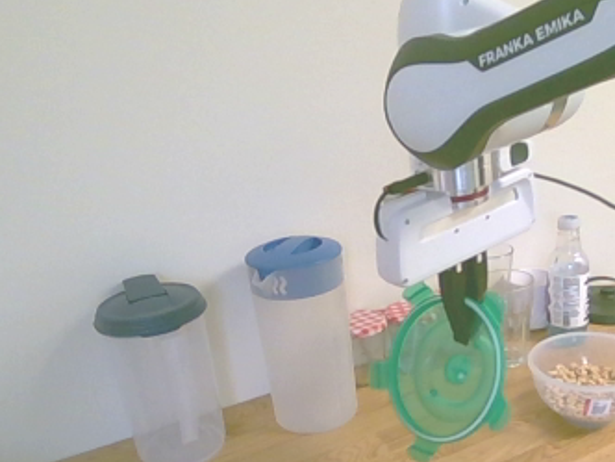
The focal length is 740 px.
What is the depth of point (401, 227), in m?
0.68
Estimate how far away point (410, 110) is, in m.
0.55
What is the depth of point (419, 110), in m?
0.54
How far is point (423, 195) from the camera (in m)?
0.69
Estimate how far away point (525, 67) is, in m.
0.48
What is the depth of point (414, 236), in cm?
68.9
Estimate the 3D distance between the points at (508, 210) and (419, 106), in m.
0.25
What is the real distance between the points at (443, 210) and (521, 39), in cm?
24.4
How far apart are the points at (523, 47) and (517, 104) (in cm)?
3.8
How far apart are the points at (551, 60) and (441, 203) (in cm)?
24.3
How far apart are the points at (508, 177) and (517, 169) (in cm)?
1.6
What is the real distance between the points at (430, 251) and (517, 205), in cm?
12.7
